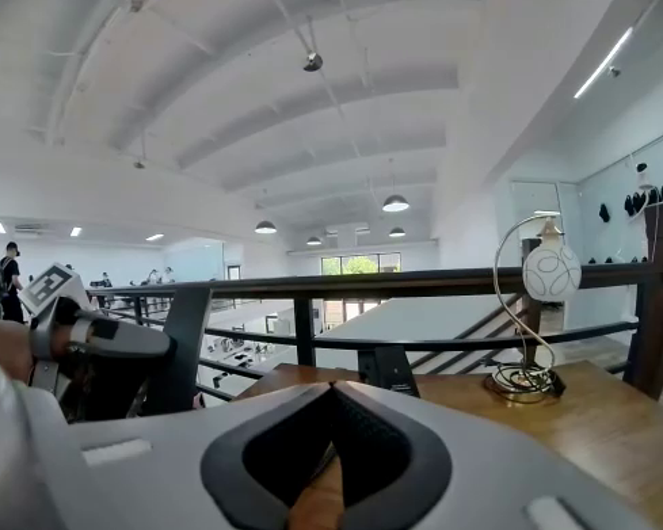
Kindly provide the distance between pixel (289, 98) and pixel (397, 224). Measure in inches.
190.0 in
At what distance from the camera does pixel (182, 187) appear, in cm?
481.7 cm
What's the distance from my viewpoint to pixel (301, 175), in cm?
523.5 cm
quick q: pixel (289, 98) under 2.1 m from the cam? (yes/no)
No
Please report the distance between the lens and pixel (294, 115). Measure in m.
3.494 m
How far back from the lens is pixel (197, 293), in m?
0.200 m
